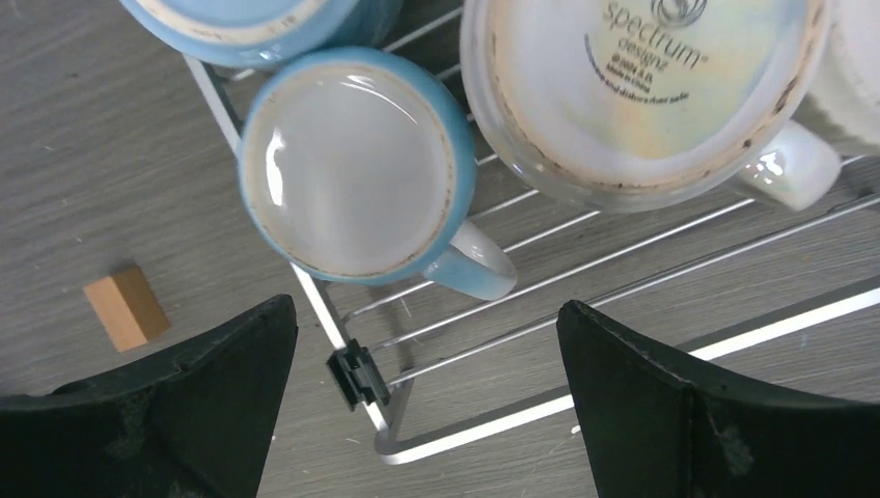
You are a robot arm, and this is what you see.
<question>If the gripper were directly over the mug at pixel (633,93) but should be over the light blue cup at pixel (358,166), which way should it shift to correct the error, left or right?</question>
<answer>left</answer>
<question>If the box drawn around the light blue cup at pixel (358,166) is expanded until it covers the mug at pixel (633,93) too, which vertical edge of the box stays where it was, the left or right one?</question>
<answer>left</answer>
